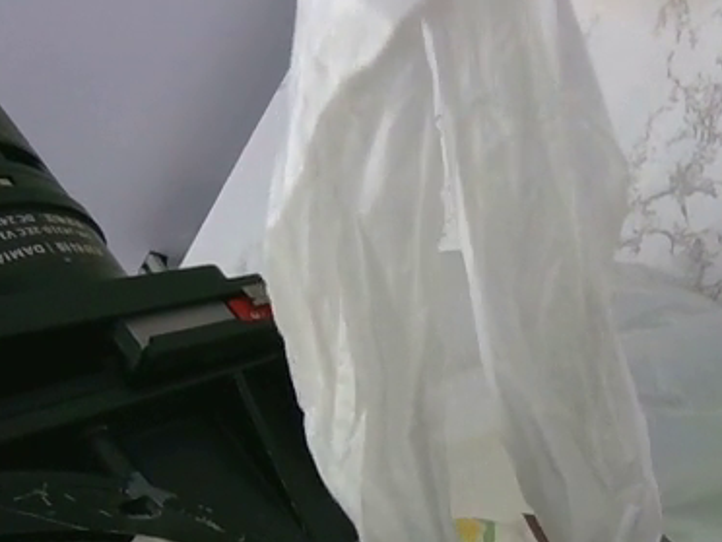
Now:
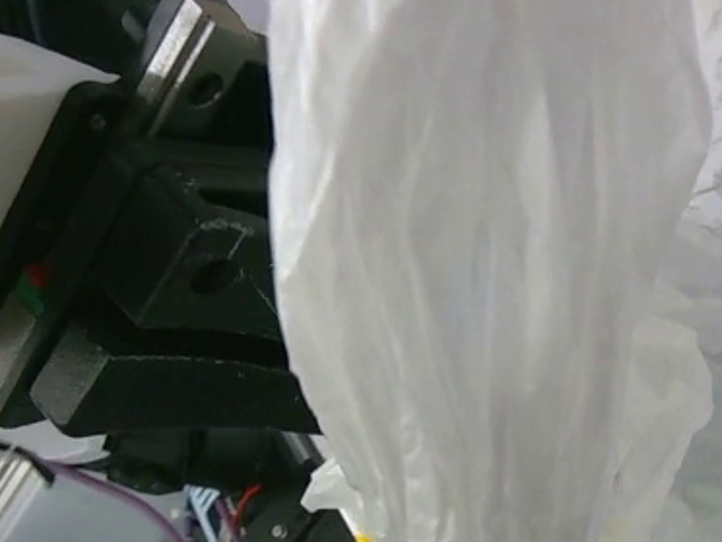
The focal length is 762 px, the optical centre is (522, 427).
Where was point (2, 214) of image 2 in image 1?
out of view
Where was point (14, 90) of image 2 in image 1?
out of view
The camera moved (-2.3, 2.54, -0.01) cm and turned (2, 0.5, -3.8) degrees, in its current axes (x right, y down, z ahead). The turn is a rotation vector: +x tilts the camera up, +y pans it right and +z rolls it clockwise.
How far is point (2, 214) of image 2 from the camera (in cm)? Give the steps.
Match in image 1: out of view, so can't triangulate
Estimated depth ≈ 11.2 cm
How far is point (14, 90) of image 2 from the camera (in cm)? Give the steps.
Match in image 1: out of view, so can't triangulate
Estimated depth ≈ 10.0 cm
